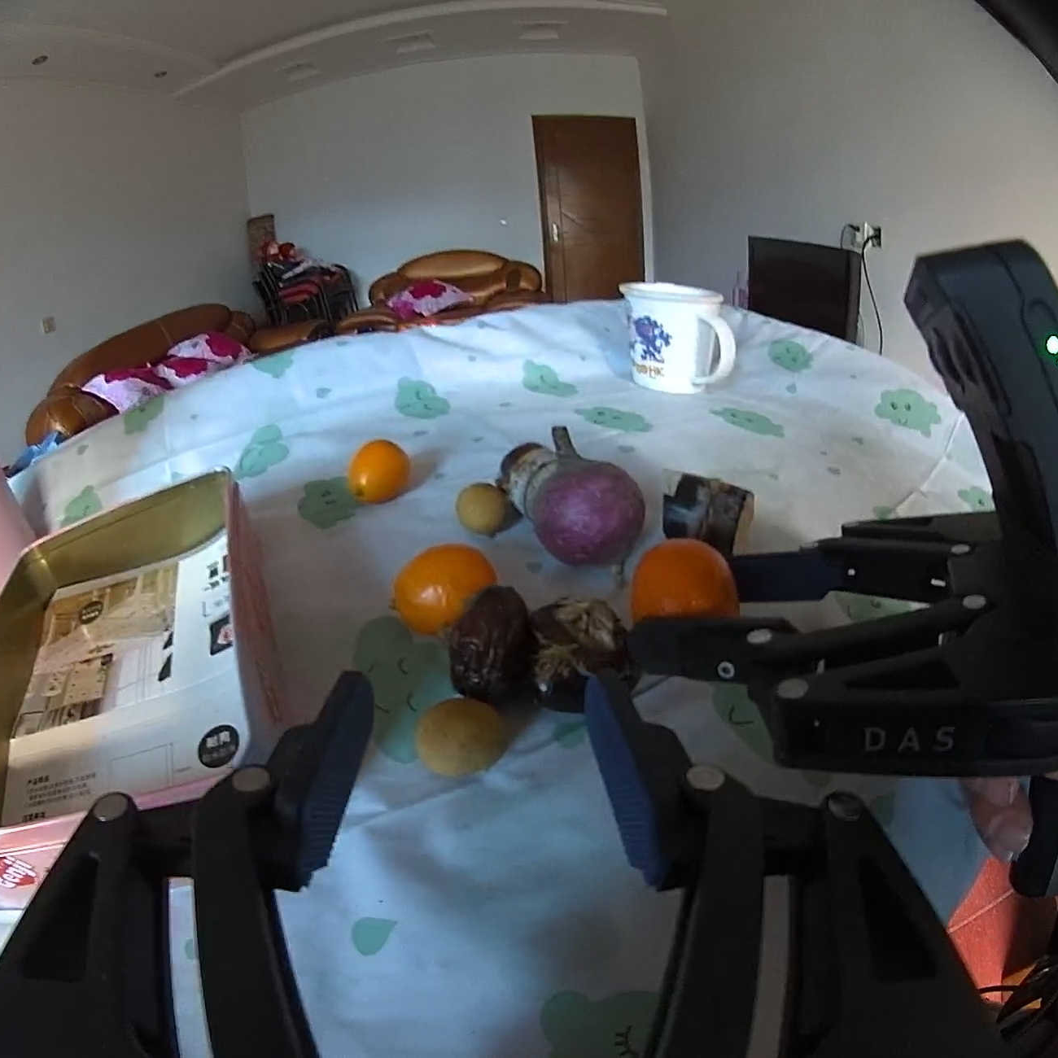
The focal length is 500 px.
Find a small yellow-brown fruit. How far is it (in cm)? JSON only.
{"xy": [464, 737], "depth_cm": 13.7}
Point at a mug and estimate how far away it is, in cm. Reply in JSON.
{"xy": [675, 351], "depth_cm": 39.3}
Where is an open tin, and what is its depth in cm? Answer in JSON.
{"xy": [85, 644], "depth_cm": 20.1}
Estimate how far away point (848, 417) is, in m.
0.340
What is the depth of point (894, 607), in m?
0.179
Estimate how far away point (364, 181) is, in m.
3.293
